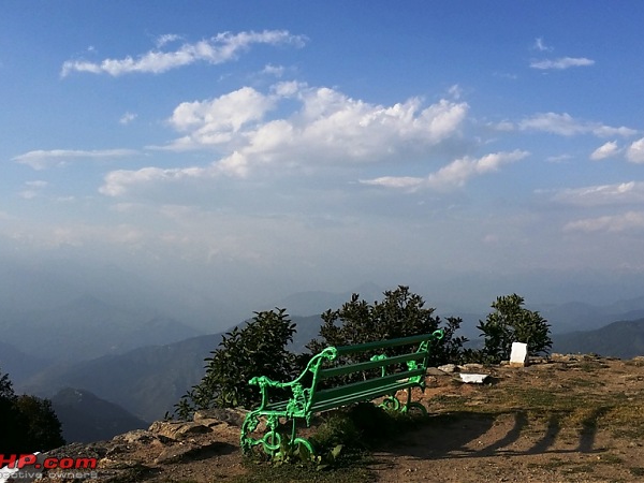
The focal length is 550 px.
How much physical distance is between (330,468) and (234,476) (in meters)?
1.10

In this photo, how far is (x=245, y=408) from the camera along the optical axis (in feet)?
32.8

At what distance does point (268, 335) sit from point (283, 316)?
0.99m

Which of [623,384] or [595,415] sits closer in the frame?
[595,415]

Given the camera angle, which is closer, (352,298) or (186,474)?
(186,474)

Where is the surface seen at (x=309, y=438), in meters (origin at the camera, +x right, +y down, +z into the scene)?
(-0.15, 2.46, 6.85)

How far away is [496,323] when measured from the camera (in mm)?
21128

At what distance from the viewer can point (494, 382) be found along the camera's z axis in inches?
491

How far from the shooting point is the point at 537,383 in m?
12.4

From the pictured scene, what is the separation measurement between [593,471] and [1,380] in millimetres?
37675

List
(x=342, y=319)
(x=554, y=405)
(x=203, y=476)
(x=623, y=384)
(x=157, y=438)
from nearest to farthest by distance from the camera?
(x=203, y=476) < (x=157, y=438) < (x=554, y=405) < (x=623, y=384) < (x=342, y=319)

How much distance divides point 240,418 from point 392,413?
2488mm

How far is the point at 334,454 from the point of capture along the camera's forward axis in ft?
21.2

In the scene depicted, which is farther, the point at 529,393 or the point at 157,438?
the point at 529,393

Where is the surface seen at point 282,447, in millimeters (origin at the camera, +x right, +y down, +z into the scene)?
(-472, 2490, 6637)

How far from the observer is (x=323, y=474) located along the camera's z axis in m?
6.16

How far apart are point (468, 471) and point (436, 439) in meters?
1.50

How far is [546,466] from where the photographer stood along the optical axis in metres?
6.46

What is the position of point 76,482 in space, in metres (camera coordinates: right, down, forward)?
(-2.75, 2.71, 6.18)

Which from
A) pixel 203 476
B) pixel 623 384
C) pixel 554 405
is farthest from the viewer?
pixel 623 384

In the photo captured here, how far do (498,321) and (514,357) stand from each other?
608 cm

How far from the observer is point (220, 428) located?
8444 mm

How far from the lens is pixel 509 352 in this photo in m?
20.9
